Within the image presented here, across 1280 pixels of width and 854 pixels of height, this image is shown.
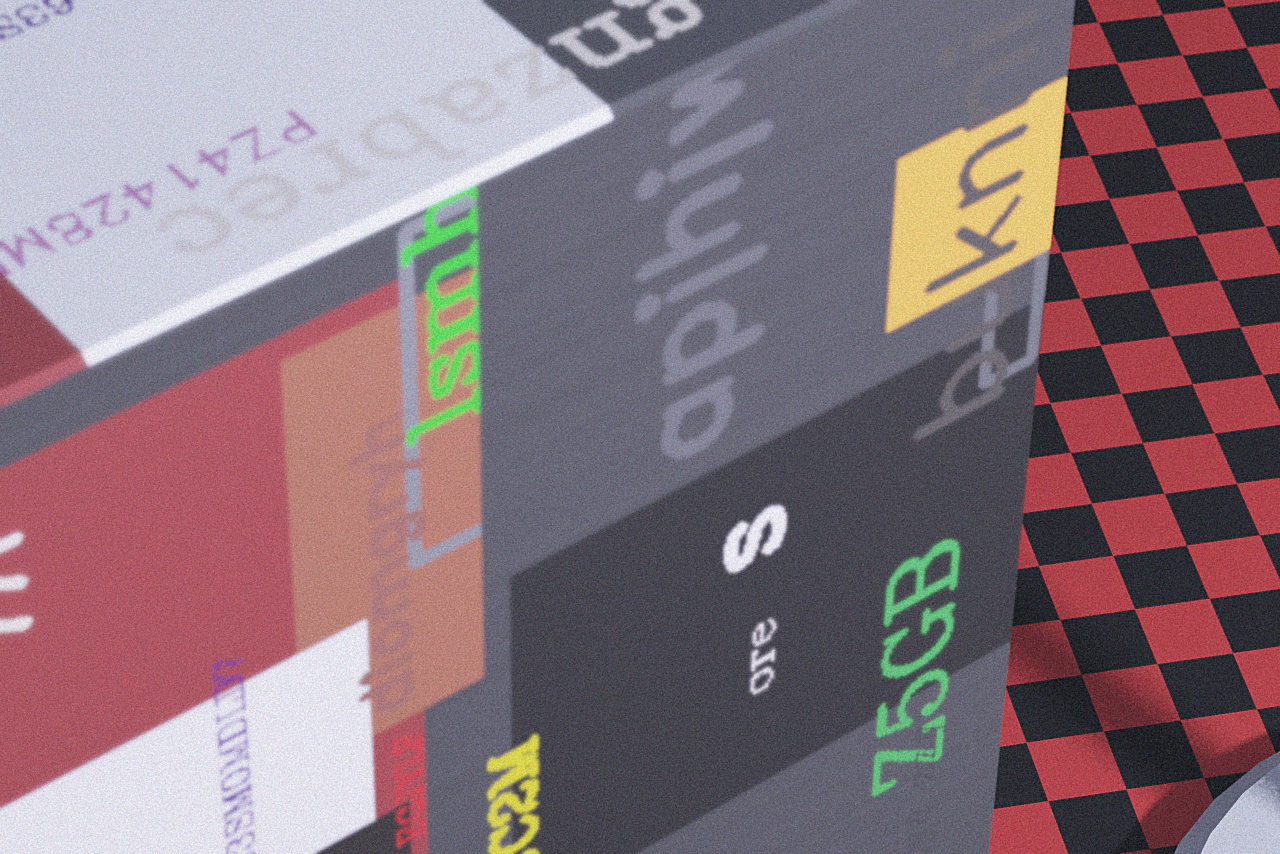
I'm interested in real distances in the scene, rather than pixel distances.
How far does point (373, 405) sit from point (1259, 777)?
40.5 centimetres

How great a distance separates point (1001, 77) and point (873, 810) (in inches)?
3.43

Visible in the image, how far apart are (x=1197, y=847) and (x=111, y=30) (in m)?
0.401

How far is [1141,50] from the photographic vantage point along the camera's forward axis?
0.898 m

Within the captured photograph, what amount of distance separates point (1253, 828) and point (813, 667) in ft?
1.062

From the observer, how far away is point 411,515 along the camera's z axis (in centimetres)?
35.6

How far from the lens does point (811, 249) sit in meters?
0.370

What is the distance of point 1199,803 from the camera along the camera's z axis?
74.5cm

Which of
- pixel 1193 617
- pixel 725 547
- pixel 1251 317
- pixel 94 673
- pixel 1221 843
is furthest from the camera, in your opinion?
pixel 1251 317

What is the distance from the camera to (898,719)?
0.422 metres

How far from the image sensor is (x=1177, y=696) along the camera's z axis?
0.763 meters

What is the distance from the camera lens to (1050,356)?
2.718ft

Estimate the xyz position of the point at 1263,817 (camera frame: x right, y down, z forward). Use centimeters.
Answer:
(10.2, 6.4, 71.9)

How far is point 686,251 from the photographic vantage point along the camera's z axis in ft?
1.180

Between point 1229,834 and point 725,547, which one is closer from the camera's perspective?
point 725,547

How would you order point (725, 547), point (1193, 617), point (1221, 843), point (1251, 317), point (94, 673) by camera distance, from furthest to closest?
point (1251, 317) → point (1193, 617) → point (1221, 843) → point (725, 547) → point (94, 673)

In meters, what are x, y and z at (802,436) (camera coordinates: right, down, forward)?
(0.014, 0.001, 0.385)

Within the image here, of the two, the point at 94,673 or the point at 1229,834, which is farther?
the point at 1229,834

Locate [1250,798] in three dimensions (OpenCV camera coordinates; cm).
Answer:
(10.0, 6.1, 72.2)

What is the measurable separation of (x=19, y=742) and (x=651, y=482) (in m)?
0.063

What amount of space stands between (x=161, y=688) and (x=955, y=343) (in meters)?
0.084

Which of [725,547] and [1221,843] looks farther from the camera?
[1221,843]

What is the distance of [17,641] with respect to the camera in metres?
0.334
